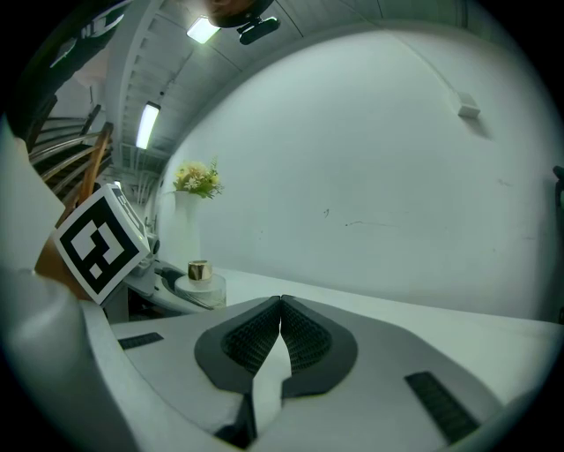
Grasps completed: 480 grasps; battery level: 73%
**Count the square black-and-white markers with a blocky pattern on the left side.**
There is one square black-and-white marker.

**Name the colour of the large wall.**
White

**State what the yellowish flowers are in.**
A tall white vase

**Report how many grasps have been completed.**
480 grasps have been completed.

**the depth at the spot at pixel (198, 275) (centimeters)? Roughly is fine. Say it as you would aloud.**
Fifteen centimetres

